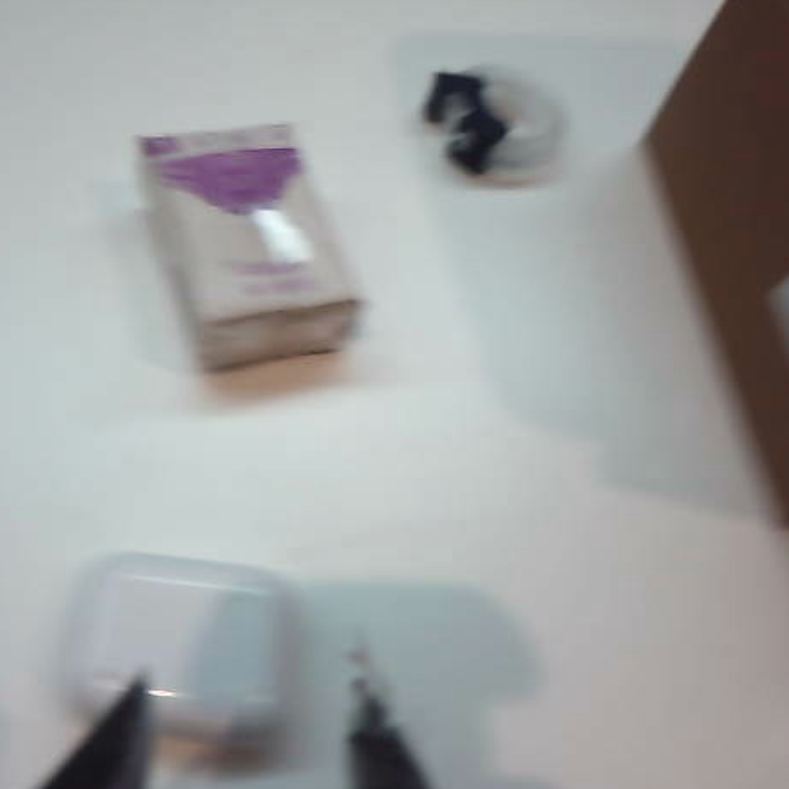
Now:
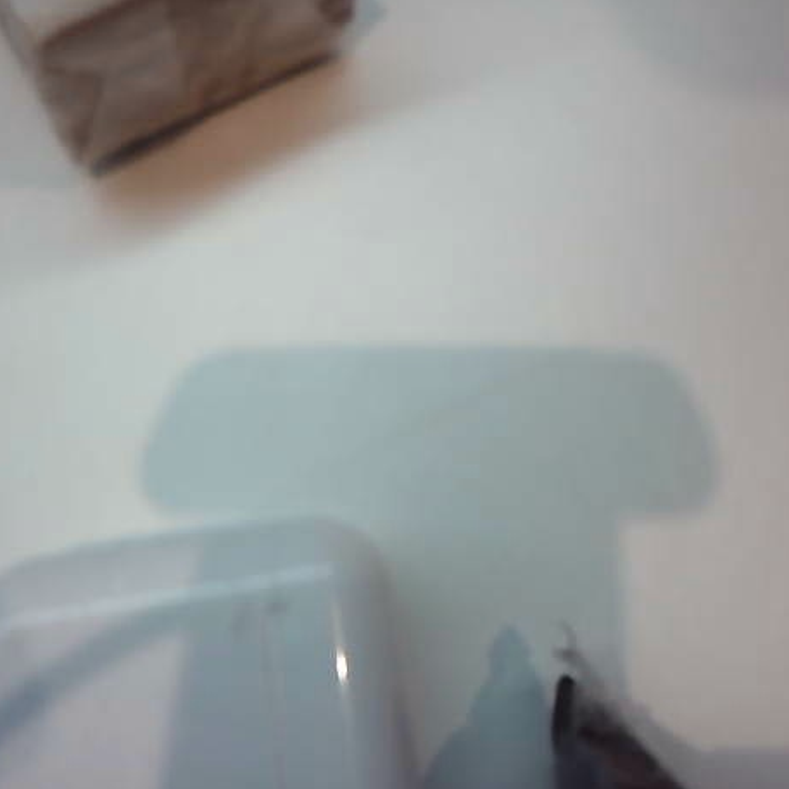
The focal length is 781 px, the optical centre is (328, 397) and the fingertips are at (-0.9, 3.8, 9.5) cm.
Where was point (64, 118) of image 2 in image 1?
[200, 349]
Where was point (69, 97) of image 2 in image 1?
[208, 343]
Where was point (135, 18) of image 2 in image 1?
[250, 322]
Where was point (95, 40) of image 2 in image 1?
[229, 326]
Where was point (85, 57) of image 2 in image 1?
[221, 331]
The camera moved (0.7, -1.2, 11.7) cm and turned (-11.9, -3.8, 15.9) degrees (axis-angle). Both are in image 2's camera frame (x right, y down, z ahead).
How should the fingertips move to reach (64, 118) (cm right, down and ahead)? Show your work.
Match in image 1: (200, 349)
Lens distortion: small
Without the rotation = (200, 349) rotated by (11.9, 3.8, -15.9) degrees = (218, 216)
Disparity in x = 218 - 64 = 154 px
Pixels from centre = 218 - 328 = -110 px
Depth = (focal length × move right - pixels from centre × move ahead) / disparity = (781 × 0.7 - (-110) × 11.7) / 154 = (546.7 - (-1287)) / 154 = 1833.7 / 154 = 11.9 cm
Right of the camera = (x - centre x) × depth / focal length = (64 - 328) × 11.9 / 781 = -4.0 cm
Down from the camera = (y - centre y) × depth / focal length = (118 - 397) × 11.9 / 781 = -4.3 cm
Offset = (right, down, depth) - fingertips = (-4.0, -4.3, 11.9) - (-0.9, 3.8, 9.5) = (-3.1, -8.1, 2.4) cm
Would the fingertips close on that exact spot? no
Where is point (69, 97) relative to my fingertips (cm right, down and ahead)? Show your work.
Match in image 1: (208, 343)
Lens distortion: small
Without the rotation = (208, 343) rotated by (11.9, 3.8, -15.9) degrees = (224, 208)
Disparity in x = 224 - 69 = 155 px
Pixels from centre = 224 - 328 = -104 px
Depth = (focal length × move right - pixels from centre × move ahead) / disparity = (781 × 0.7 - (-104) × 11.7) / 155 = (546.7 - (-1216.8)) / 155 = 1763.5 / 155 = 11.4 cm
Right of the camera = (x - centre x) × depth / focal length = (69 - 328) × 11.4 / 781 = -3.8 cm
Down from the camera = (y - centre y) × depth / focal length = (97 - 397) × 11.4 / 781 = -4.4 cm
Offset = (right, down, depth) - fingertips = (-3.8, -4.4, 11.4) - (-0.9, 3.8, 9.5) = (-2.9, -8.2, 1.9) cm
Would the fingertips close on that exact spot? no
